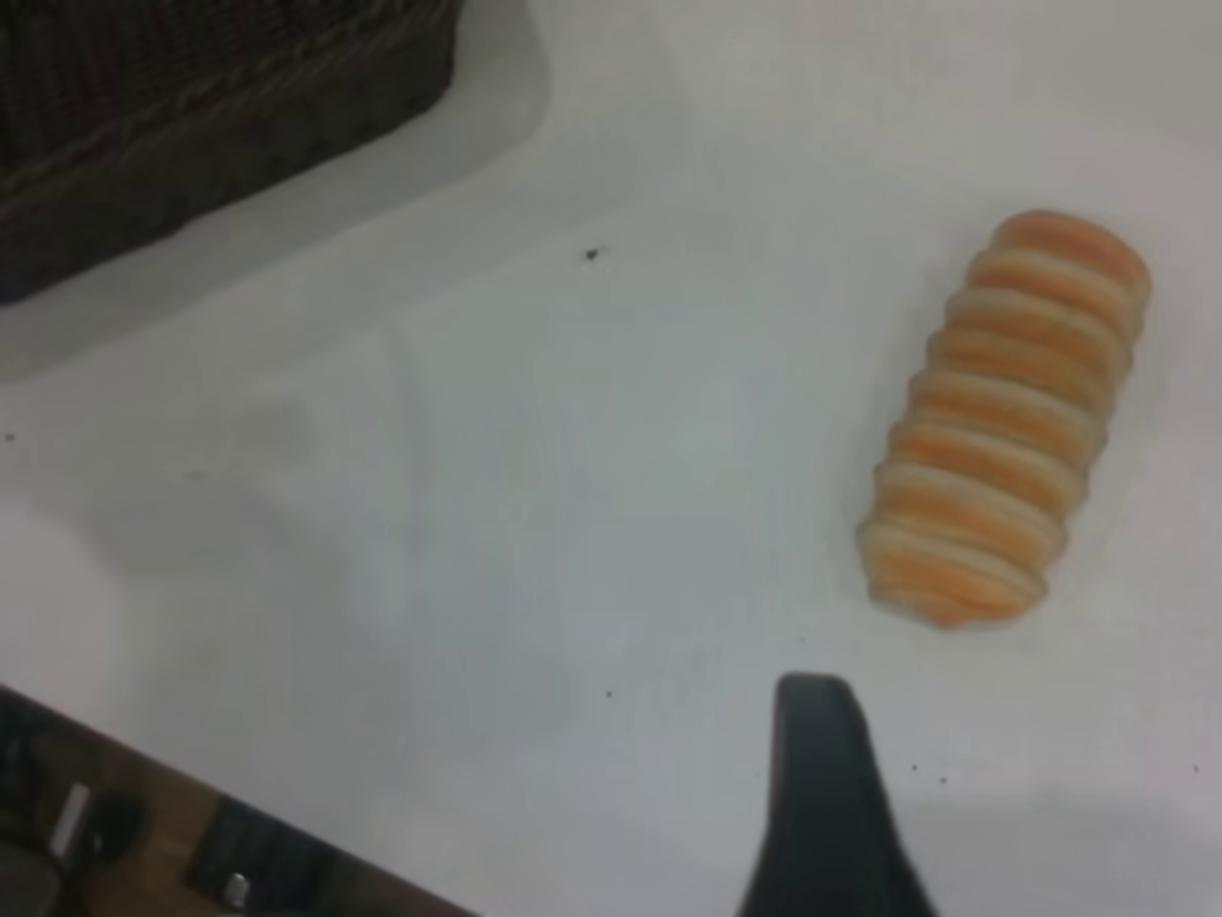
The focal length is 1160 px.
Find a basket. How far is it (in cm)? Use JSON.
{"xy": [149, 113], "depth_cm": 43.4}
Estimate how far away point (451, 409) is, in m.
0.463
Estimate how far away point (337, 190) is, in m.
0.504
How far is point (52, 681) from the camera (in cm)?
46.0
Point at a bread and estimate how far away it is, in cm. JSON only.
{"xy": [999, 438], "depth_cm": 37.4}
